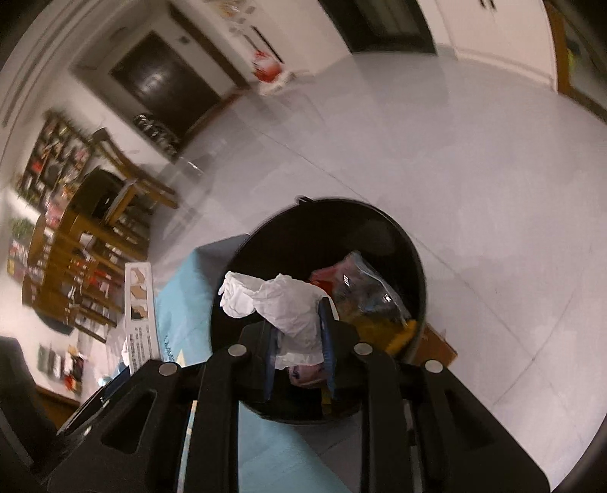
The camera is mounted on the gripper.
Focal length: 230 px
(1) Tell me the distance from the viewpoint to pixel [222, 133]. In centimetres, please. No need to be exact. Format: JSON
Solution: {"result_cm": 201}
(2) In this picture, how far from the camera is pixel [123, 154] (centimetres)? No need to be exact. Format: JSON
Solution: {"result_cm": 137}
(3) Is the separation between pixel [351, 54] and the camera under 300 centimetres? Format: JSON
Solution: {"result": true}
